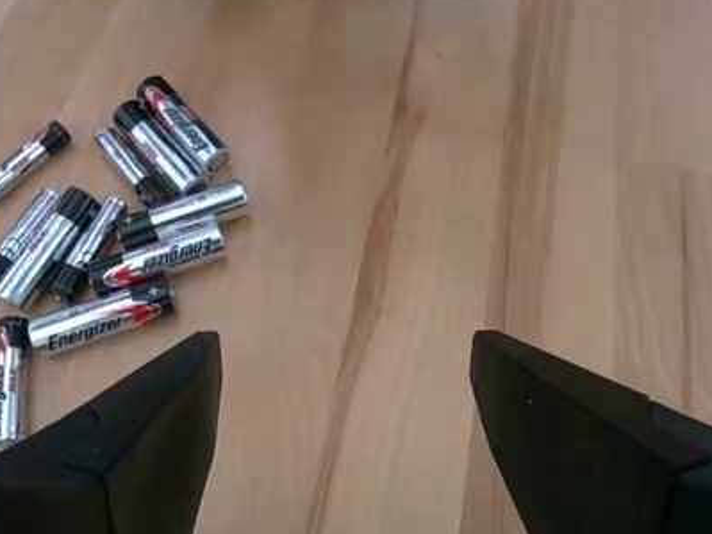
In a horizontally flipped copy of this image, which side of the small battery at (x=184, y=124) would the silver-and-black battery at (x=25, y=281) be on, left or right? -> Right.
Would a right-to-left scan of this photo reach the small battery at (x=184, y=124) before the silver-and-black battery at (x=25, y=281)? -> Yes.
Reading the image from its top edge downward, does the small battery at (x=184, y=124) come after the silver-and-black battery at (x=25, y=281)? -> No.
